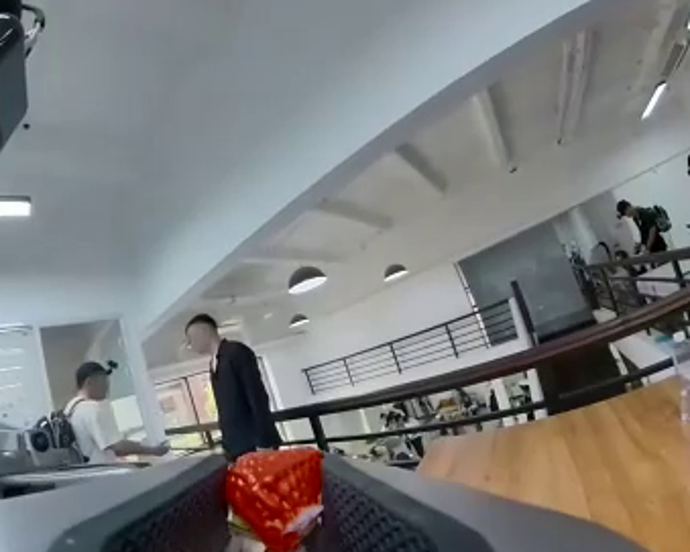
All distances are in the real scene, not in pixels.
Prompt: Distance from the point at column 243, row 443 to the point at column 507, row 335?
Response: 5.188 metres

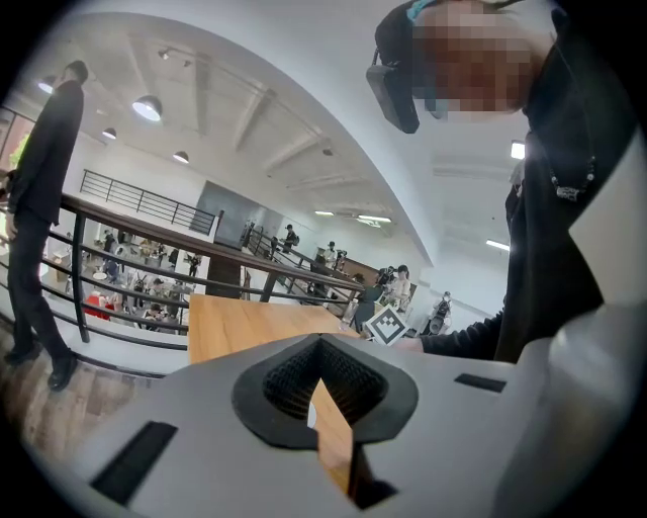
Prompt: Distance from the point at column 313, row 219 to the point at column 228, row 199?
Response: 3.279 metres

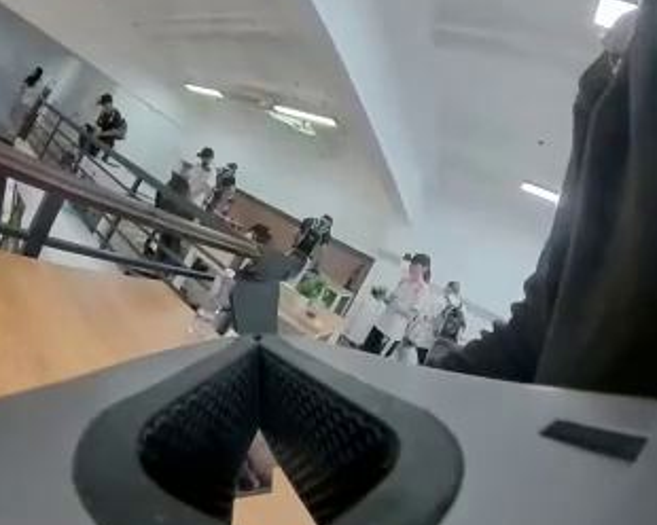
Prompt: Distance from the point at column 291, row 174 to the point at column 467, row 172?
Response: 2.523 metres

